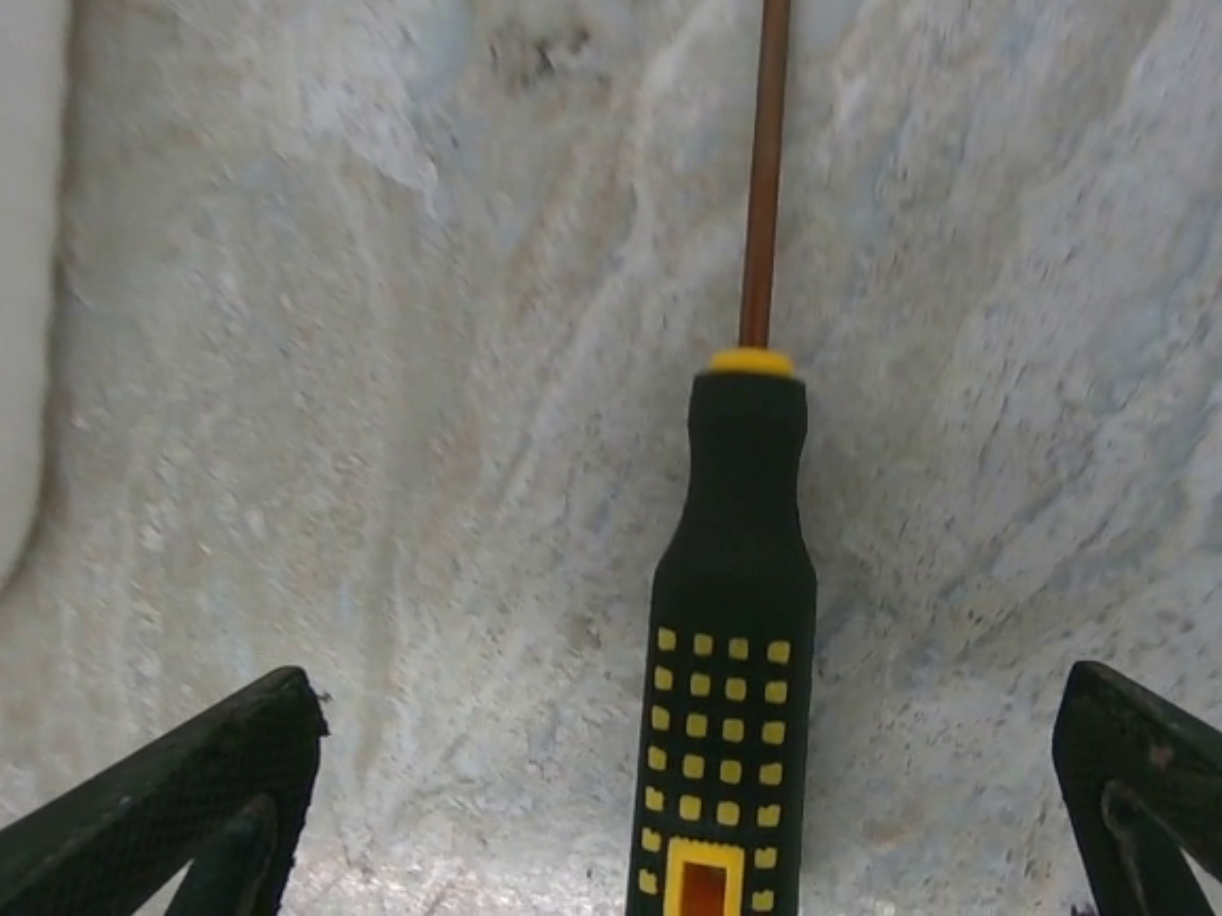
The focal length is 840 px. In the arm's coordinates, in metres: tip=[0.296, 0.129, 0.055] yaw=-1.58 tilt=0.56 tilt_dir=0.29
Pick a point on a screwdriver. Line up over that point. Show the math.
Screwdriver: at (732, 598)
Spot straight below the gripper: (717, 665)
Offset right in the image ≈ 0.003 m
Offset up in the image ≈ 0.009 m
Image right, in the arm's axes = (cos(yaw), sin(yaw)) = (cos(-1.58), sin(-1.58)) = (-0.009, -1.000)
Image up, in the arm's axes = (-sin(yaw), cos(yaw)) = (1.000, -0.009)
Move = offset right * image right + offset up * image up = 0.003 * (-0.009, -1.000) + 0.009 * (1.000, -0.009) = (0.009, -0.003) m
Goal = tip + move = (0.296, 0.129) + (0.009, -0.003) = (0.305, 0.126) m
Length of the move = sqrt(0.009^2 + (-0.003)^2) = 0.009 m
Lined up before the move (within 0.02 m)? 0.009 < 0.02, so yes
